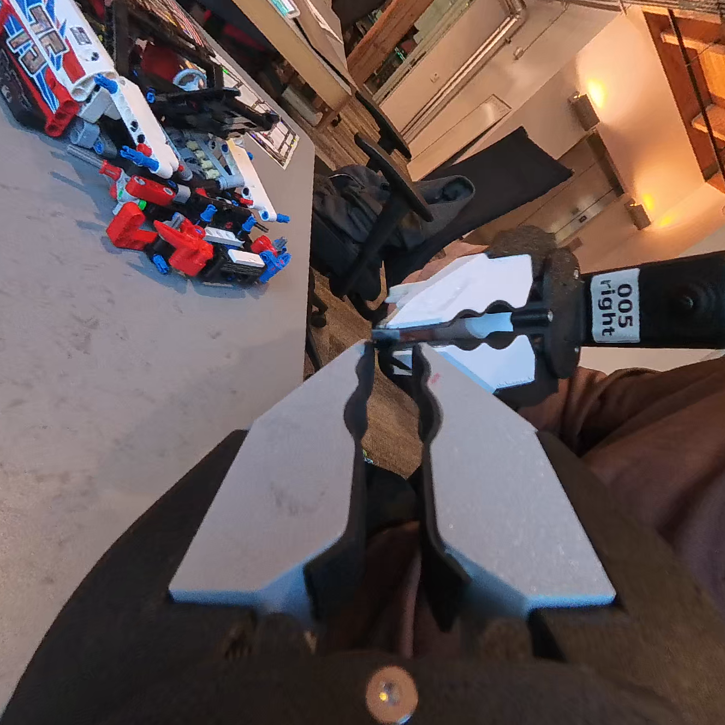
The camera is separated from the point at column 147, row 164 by 23 centimeters.
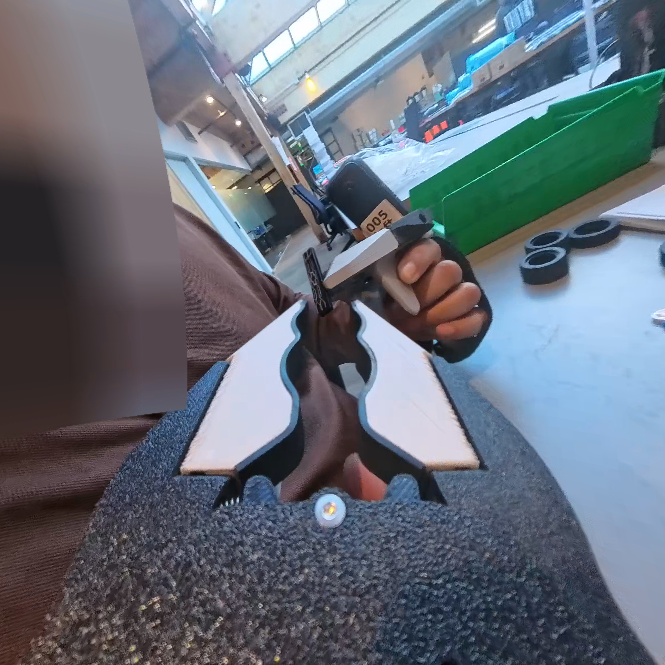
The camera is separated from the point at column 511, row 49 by 228 centimeters.
